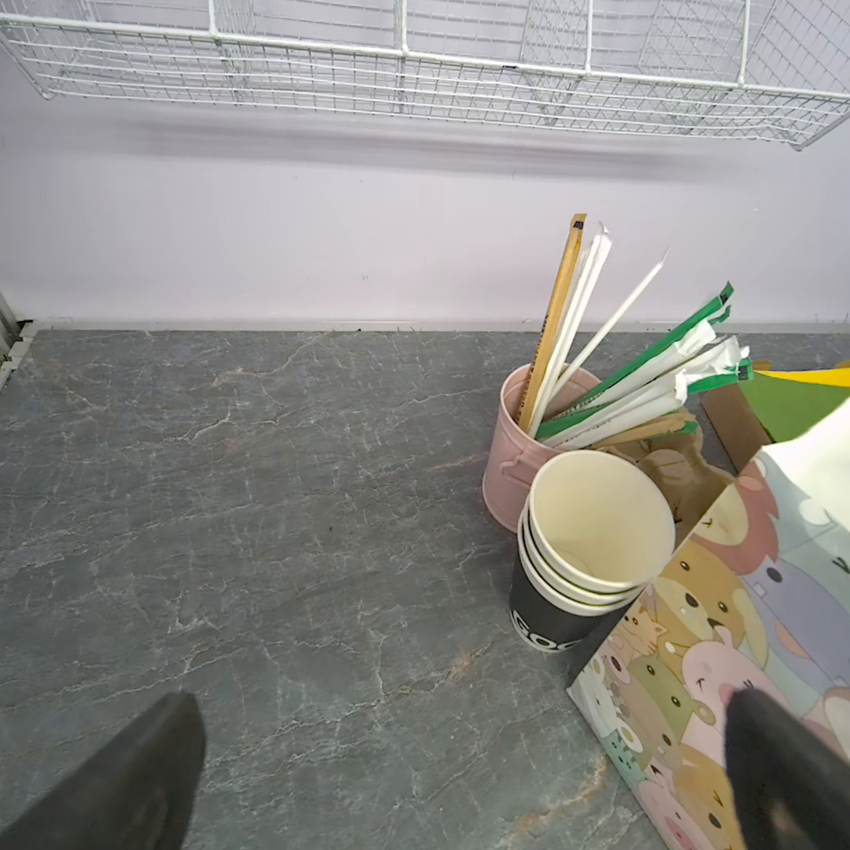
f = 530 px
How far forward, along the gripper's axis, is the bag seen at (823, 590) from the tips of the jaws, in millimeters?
Approx. 79mm.
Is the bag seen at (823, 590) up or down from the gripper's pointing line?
Down.
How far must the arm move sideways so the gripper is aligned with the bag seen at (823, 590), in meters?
Right: 0.131m.
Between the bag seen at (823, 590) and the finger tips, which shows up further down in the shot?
The finger tips.
